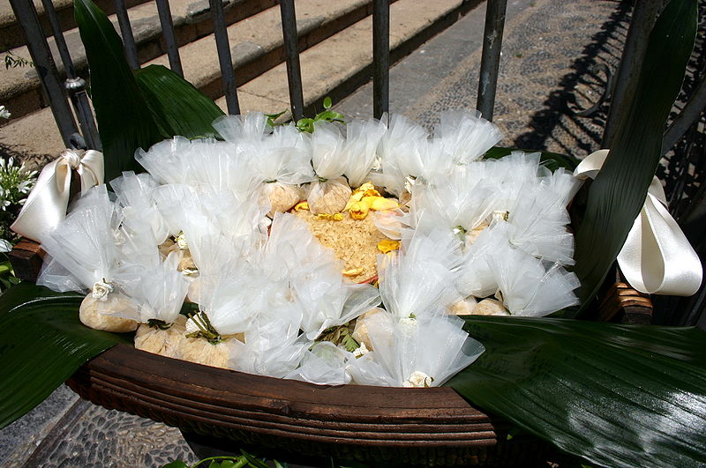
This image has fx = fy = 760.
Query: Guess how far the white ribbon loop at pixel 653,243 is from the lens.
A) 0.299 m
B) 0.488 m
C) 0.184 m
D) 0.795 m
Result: D) 0.795 m
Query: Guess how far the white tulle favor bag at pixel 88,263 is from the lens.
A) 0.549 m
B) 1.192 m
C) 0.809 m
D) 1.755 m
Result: C) 0.809 m
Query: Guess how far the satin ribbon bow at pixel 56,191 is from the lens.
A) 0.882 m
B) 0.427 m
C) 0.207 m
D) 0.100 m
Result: A) 0.882 m
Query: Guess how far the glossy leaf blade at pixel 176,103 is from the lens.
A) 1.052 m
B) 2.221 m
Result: A) 1.052 m
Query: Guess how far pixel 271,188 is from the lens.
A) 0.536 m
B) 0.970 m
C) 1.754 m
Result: B) 0.970 m
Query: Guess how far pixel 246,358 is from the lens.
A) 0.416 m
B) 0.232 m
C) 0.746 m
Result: C) 0.746 m
